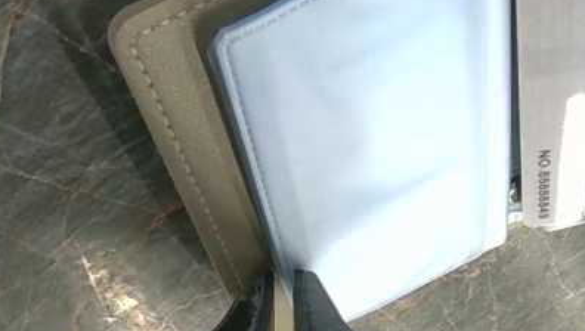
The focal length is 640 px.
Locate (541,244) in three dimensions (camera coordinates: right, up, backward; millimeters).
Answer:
(78, -25, -200)

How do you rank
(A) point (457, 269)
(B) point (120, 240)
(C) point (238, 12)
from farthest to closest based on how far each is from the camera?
(A) point (457, 269) > (B) point (120, 240) > (C) point (238, 12)

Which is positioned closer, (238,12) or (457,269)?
(238,12)

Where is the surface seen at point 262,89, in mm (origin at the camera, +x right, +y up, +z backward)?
(-5, 13, -113)

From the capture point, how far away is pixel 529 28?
0.130m

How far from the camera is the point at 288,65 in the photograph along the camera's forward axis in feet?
0.371

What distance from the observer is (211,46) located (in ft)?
0.348

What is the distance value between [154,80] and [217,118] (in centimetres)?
1.4

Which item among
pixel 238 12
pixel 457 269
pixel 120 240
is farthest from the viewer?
pixel 457 269

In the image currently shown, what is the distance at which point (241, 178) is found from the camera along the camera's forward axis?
0.411 feet

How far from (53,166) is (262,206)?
4.0 cm

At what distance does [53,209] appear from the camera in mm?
118

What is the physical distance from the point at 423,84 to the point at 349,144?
1.9 cm

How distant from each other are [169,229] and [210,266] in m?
0.016

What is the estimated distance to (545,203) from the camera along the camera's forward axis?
0.538 ft

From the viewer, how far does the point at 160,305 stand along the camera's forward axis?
0.468 ft

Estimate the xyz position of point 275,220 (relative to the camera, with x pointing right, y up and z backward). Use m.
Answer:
(-0.004, -0.011, -0.131)

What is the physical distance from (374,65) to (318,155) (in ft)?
0.067

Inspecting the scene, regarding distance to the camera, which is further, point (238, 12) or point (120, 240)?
point (120, 240)

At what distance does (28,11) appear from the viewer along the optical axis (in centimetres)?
9.8

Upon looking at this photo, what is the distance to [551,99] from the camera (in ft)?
0.464

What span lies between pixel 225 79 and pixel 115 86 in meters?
0.019

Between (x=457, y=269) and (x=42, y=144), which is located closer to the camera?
(x=42, y=144)
